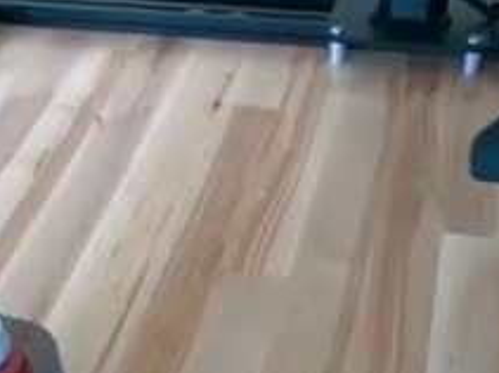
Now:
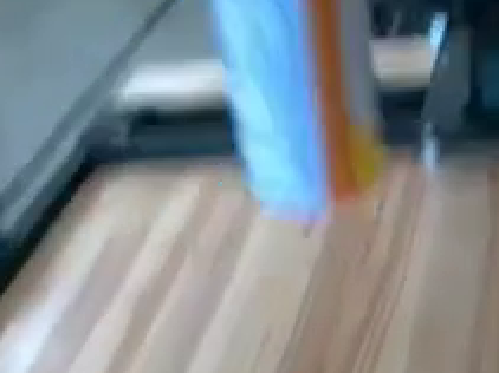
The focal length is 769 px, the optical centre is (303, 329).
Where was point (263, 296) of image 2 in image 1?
[167, 170]
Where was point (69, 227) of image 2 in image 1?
out of view
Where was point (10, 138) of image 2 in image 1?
out of view
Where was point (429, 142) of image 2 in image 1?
[335, 45]
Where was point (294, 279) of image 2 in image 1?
[198, 158]
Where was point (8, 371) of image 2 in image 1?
out of view
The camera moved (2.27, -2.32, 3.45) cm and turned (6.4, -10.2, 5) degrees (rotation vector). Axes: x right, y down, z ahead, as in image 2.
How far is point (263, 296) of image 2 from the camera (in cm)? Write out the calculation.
Match in image 1: (167, 170)
Lens distortion: small
Without the rotation = (167, 170) rotated by (-6.4, 10.2, -5) degrees = (297, 266)
Shift in x = 297 - 263 = 34 px
Pixels from centre = 297 - 303 = -6 px
Depth = (focal length * move right - pixels from centre * move ahead) / shift = (769 * 2.27 - (-6) * 3.45) / 34 = (1745.63 - (-20.7)) / 34 = 1766.33 / 34 = 52.0 cm
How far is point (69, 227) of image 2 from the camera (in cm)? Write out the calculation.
Match in image 1: out of view, so can't triangulate
Depth ≈ 63.8 cm
